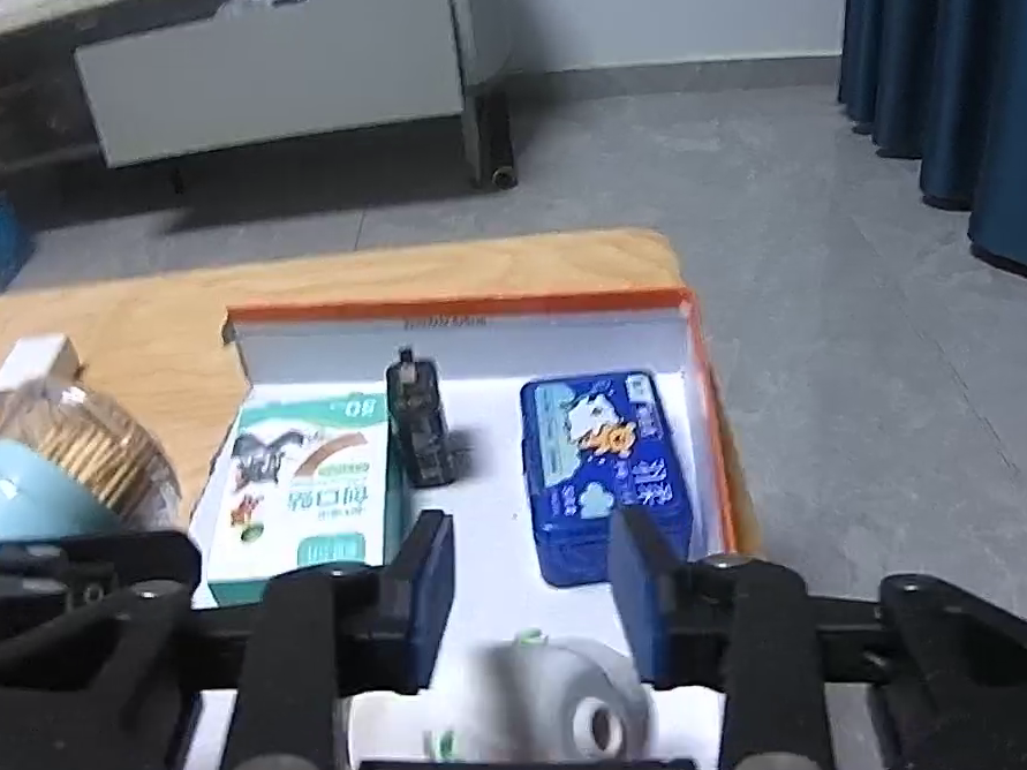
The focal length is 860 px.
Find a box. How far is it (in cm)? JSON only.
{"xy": [465, 310], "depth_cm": 39.8}
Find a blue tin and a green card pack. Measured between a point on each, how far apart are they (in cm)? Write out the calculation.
Blue tin: at (603, 472), depth ~ 31.5 cm
Green card pack: at (309, 495), depth ~ 32.0 cm
Gap in the image plane ~ 11.3 cm
Depth gap = 32.0 - 31.5 = 0.5 cm
Straight-line distance = sqrt(gap in the image plane**2 + depth gap**2) = sqrt(11.3**2 + 0.5**2) = 11.3 cm
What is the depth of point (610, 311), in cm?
39.2
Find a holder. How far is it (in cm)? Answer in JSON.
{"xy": [50, 472], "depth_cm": 15.8}
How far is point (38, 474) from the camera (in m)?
0.157
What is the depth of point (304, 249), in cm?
134.4
